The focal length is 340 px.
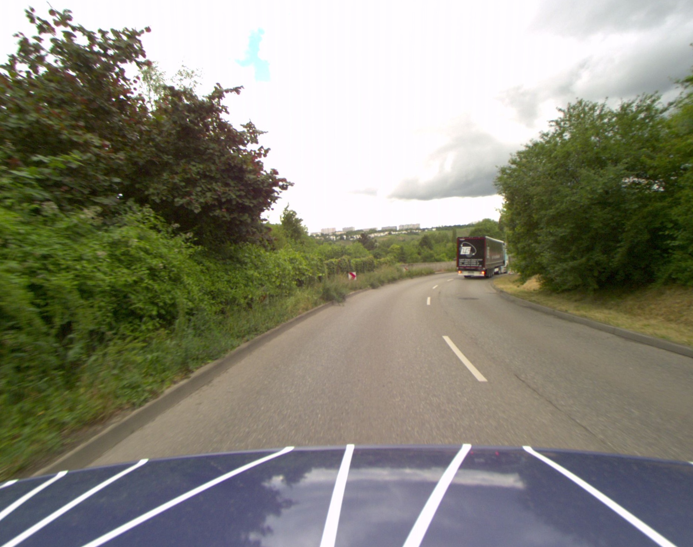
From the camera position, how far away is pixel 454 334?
821 cm

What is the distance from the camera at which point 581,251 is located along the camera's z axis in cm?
1016

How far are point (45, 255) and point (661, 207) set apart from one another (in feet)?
42.6

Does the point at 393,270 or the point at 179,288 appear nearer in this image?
the point at 179,288

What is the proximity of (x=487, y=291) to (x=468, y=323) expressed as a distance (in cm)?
1121

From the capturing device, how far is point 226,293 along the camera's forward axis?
7629 millimetres

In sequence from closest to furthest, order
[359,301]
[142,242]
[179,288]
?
[142,242] → [179,288] → [359,301]

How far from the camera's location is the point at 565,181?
446 inches

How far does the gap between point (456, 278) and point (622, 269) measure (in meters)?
25.7

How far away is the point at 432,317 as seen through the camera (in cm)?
1104

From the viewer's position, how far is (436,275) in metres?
39.6

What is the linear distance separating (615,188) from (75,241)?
12301mm

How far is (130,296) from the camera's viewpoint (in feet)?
16.0

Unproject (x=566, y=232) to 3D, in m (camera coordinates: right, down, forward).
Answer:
(6.47, -1.21, 10.02)

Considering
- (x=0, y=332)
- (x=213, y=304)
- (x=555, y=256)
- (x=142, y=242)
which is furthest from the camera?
(x=555, y=256)

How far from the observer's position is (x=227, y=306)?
24.3 ft

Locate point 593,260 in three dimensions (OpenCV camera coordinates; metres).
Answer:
(7.17, -0.38, 9.88)

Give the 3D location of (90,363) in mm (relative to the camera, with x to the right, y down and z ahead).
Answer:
(-3057, 1079, 4176)

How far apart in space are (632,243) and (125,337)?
463 inches

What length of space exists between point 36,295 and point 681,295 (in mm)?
12516

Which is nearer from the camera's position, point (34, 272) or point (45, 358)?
point (45, 358)

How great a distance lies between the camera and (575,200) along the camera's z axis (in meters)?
10.3

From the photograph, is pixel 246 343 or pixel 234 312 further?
pixel 234 312
